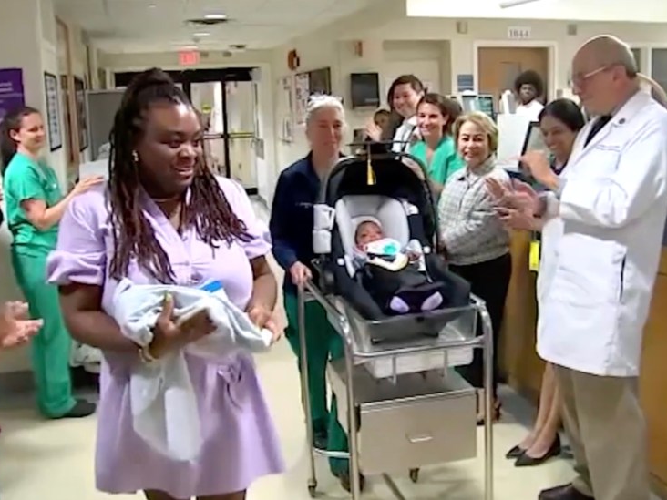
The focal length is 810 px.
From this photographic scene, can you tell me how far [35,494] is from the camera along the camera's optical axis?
3.15 metres

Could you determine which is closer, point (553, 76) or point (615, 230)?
point (615, 230)

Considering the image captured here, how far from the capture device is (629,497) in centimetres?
243

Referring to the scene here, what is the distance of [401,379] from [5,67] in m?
2.76

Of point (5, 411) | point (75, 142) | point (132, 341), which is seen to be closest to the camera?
point (132, 341)

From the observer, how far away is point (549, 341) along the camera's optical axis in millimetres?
2449

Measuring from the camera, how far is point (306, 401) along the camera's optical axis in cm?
306

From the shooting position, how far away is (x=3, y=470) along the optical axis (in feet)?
11.0

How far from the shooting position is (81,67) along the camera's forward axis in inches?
302

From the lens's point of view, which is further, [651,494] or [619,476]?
[651,494]

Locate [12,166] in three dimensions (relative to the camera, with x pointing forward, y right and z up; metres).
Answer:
(3.69, -1.43, 0.37)

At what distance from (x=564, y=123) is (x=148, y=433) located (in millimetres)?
1868

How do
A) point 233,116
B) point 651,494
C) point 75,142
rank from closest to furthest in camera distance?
1. point 651,494
2. point 75,142
3. point 233,116

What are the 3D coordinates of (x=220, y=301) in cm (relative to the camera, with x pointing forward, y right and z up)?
(160, -22, -10)

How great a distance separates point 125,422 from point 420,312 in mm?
953

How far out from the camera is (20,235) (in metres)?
3.72

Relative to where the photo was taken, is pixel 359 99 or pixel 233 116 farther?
pixel 233 116

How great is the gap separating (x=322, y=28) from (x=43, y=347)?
19.0ft

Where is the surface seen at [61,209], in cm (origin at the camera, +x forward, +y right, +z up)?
(369, -121, 18)

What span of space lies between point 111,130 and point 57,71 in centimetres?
366

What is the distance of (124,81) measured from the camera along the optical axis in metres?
12.3

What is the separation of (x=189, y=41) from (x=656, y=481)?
8804 millimetres

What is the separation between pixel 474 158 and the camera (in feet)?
10.9
